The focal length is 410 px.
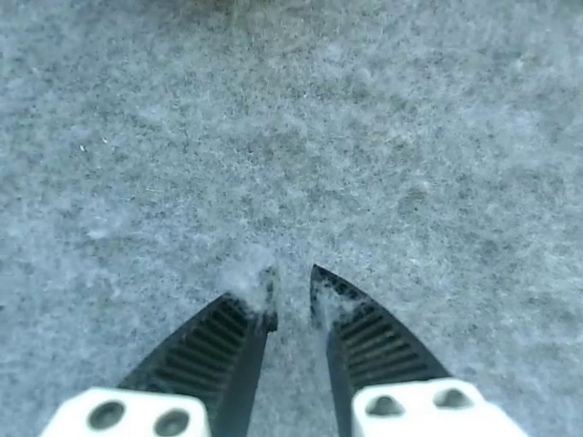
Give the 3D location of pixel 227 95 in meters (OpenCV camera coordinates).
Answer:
(-0.022, -0.042, 0.141)

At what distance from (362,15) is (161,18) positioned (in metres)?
0.070

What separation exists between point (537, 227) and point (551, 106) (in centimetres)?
3.9

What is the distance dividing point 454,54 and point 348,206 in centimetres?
6.1

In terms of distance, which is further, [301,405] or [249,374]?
[301,405]

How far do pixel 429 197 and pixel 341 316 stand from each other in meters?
0.050

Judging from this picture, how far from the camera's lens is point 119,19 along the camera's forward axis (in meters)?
0.147

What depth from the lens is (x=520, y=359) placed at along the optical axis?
12.5cm

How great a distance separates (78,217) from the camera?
14.1 cm

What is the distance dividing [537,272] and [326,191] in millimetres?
69

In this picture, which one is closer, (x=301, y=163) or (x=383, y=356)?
(x=383, y=356)

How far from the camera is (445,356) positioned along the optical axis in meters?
0.127

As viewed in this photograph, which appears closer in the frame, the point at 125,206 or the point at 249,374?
the point at 249,374

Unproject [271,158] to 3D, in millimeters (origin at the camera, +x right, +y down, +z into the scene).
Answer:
(-6, -20, 137)

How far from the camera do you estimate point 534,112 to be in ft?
0.431

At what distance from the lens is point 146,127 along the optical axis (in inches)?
5.59

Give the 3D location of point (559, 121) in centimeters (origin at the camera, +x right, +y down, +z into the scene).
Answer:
(8.5, -3.0, 13.0)

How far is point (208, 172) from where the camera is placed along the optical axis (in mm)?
139

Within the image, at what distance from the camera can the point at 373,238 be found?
0.132 metres

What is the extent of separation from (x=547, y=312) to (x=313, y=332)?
2.81 inches

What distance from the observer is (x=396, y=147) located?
134 mm
